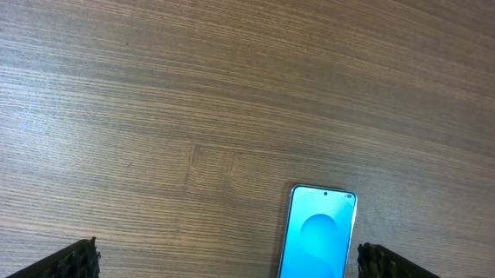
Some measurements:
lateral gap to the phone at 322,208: right: 9 cm
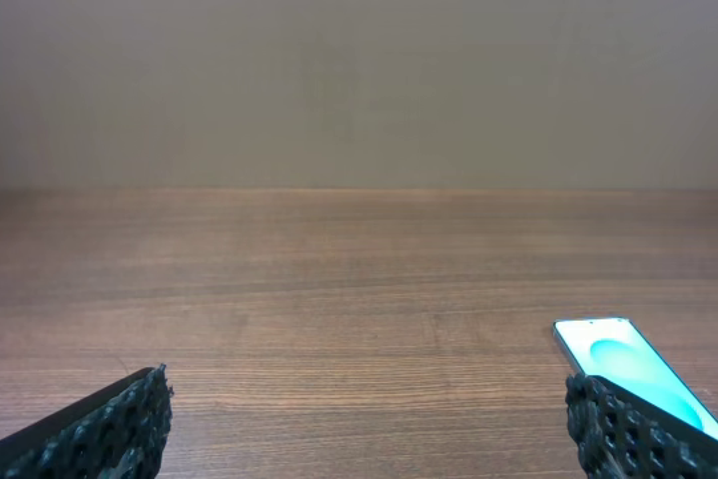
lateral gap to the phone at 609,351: right: 18 cm
